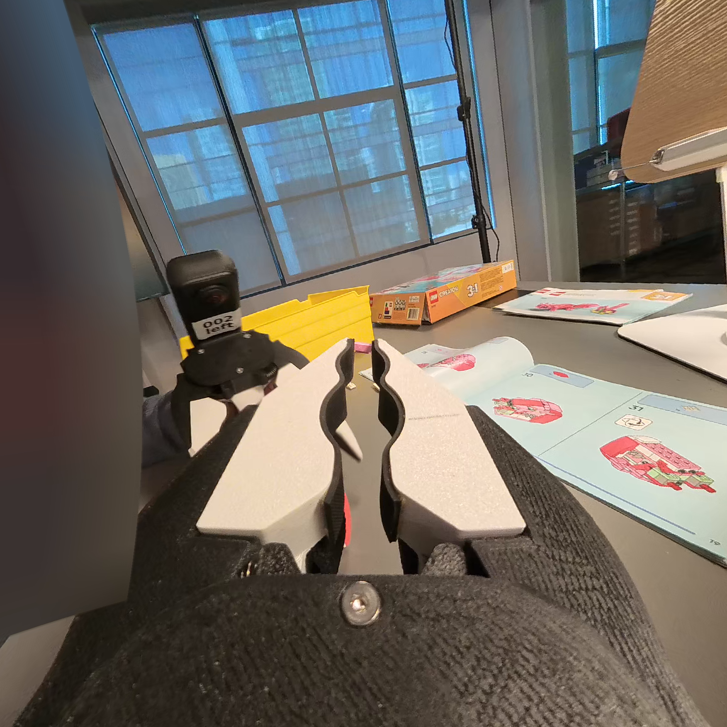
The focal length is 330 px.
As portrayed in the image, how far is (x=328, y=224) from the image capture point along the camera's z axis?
3209mm

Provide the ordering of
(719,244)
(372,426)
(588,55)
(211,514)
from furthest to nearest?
(588,55) > (719,244) > (372,426) > (211,514)

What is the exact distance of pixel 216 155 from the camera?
2868 mm

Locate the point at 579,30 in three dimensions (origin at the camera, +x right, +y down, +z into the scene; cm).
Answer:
(210.0, -324.4, 335.1)

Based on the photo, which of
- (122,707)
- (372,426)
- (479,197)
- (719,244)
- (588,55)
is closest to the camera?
(122,707)

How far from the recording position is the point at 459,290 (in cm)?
65.1

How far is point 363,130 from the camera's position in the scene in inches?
122.59

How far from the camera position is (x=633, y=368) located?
0.983ft

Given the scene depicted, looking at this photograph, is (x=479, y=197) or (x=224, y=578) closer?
(x=224, y=578)

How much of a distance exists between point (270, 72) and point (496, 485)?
3771 millimetres

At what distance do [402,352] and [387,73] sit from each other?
142.47 inches

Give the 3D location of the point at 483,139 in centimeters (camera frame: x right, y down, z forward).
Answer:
(116.3, -216.0, 330.5)

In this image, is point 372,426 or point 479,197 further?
point 479,197

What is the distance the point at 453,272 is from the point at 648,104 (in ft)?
1.39

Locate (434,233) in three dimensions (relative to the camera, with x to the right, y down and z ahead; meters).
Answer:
(0.728, -1.332, 3.494)

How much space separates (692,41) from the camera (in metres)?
0.30

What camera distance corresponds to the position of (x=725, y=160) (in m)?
0.27

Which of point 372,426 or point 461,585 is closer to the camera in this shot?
point 461,585

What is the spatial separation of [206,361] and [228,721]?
266 mm

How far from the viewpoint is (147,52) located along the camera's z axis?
2.60 m

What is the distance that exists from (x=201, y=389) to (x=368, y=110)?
11.981ft

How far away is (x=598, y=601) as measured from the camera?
0.173 ft

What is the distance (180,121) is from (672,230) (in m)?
4.59
